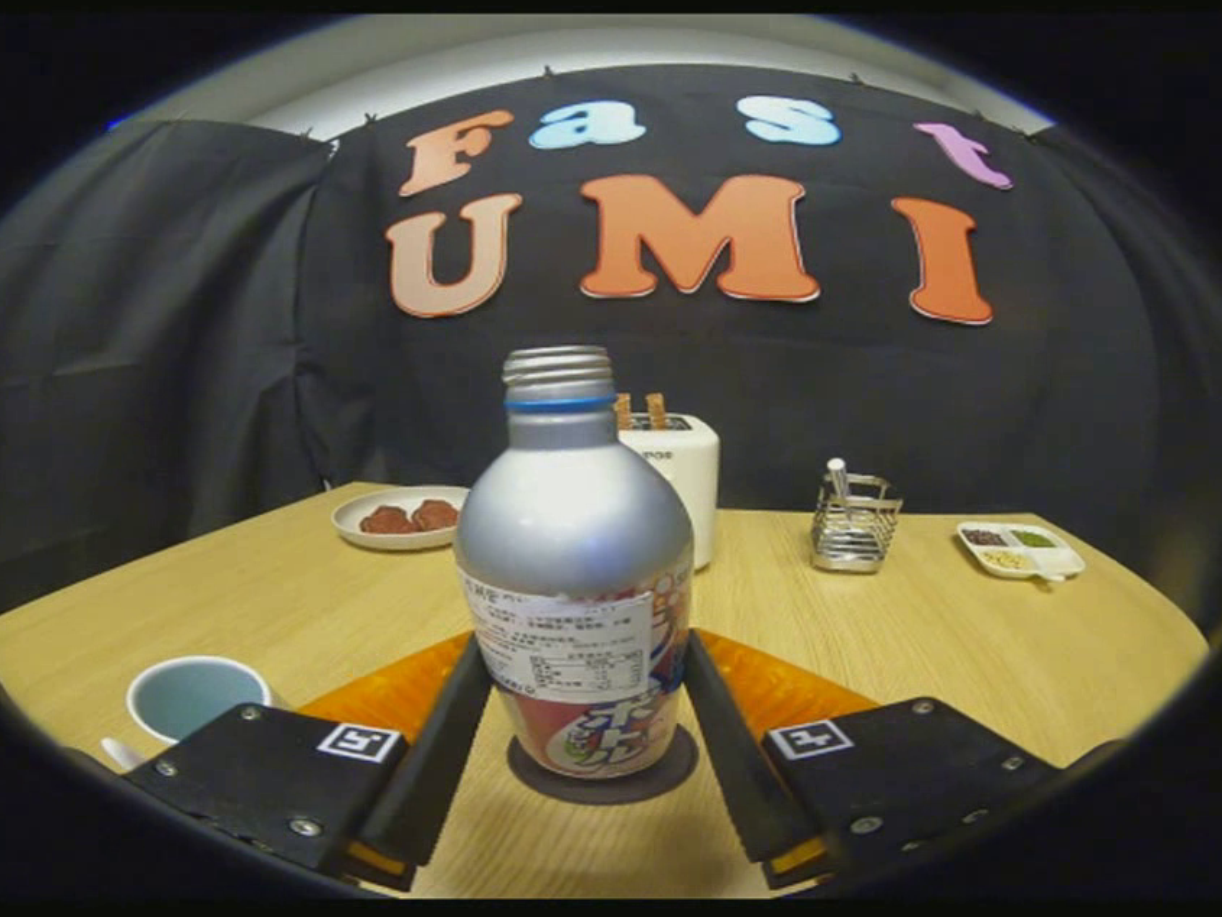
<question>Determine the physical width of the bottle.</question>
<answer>5.8 centimetres.</answer>
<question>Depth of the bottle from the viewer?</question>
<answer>10.2 centimetres.</answer>
